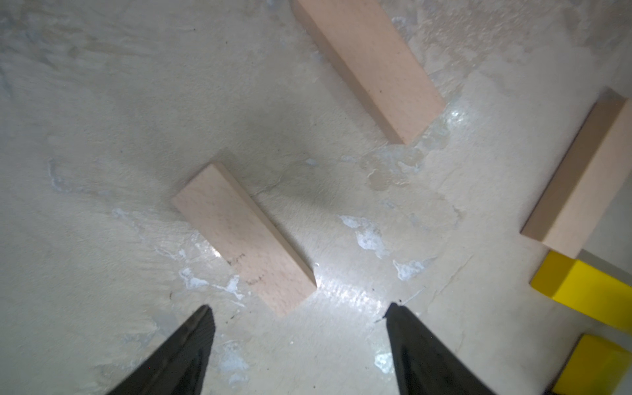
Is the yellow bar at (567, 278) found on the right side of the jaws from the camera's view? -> yes
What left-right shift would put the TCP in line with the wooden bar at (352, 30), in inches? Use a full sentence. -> The left-right offset of the wooden bar at (352, 30) with respect to the end effector is 0.8 in to the right.
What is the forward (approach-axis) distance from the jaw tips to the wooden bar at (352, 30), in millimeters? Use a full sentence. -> The axial distance from the jaws to the wooden bar at (352, 30) is 67 mm.
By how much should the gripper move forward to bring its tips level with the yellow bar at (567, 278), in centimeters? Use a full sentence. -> Projected onto the approach axis, the distance from the fingertips to the yellow bar at (567, 278) comes to 4.3 cm.
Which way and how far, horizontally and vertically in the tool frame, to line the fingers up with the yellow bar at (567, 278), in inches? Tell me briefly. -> It's 6.7 in to the right and 1.0 in down.
